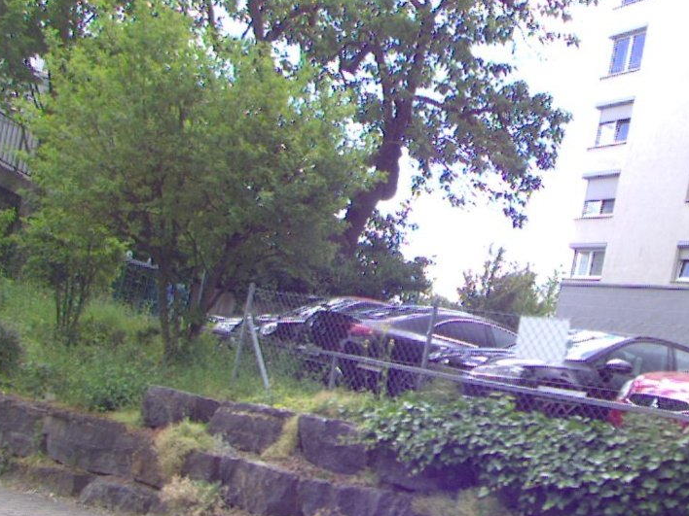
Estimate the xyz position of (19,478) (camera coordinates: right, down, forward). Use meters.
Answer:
(-3.04, 2.02, 9.24)

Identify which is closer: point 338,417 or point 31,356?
point 338,417

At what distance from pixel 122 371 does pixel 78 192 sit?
6.59 ft

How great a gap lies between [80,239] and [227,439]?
4.69m

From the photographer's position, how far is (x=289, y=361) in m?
11.0

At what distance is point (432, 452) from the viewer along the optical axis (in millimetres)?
6675

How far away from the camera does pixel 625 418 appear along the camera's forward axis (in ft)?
24.1

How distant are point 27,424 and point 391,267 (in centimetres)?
1585

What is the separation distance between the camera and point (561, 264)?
44.1 m

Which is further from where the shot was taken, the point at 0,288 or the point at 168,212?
the point at 0,288

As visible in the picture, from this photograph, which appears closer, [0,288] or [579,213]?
[0,288]

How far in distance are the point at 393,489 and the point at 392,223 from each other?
21.1 m

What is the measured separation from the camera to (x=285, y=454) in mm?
7748

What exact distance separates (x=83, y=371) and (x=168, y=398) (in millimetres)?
1853

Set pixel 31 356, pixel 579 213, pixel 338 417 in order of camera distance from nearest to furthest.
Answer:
1. pixel 338 417
2. pixel 31 356
3. pixel 579 213

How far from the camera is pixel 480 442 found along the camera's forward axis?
649 cm

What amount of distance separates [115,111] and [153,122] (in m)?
1.07

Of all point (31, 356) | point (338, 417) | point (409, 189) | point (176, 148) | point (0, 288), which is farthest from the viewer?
point (409, 189)

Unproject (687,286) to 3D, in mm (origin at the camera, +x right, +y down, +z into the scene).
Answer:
(11577, 857, 31587)

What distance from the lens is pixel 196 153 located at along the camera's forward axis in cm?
1157

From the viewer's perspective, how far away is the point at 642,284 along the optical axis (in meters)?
33.4

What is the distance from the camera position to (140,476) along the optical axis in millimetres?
8506

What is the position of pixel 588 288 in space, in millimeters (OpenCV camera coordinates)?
(9325, 1077, 36049)
